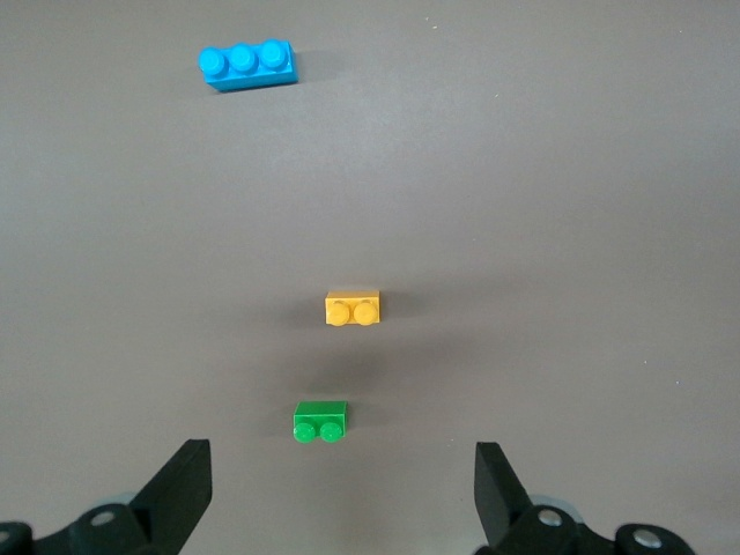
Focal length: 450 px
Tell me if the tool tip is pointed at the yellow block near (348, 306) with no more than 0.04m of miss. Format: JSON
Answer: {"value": true}
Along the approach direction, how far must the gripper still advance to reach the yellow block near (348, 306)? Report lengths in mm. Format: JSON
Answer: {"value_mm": 349}
